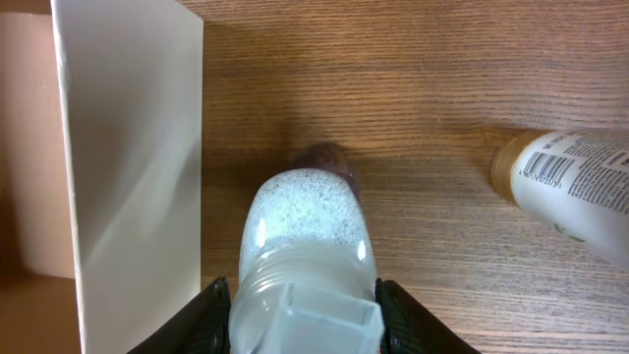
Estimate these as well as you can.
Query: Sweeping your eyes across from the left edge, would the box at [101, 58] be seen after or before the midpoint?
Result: before
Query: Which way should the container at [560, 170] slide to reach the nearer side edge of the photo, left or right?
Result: right
